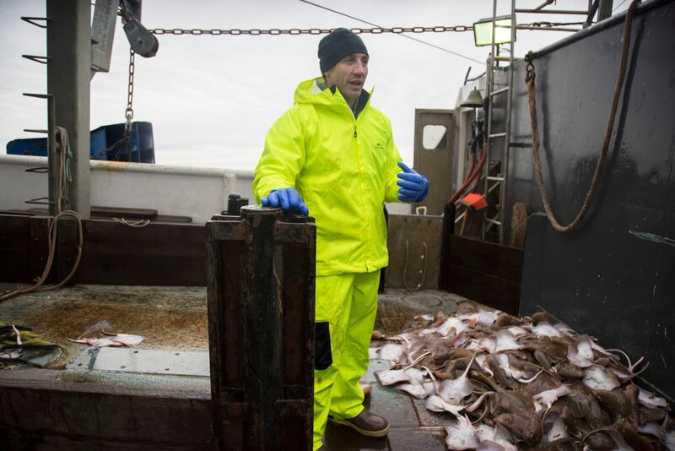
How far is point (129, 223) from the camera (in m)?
4.450
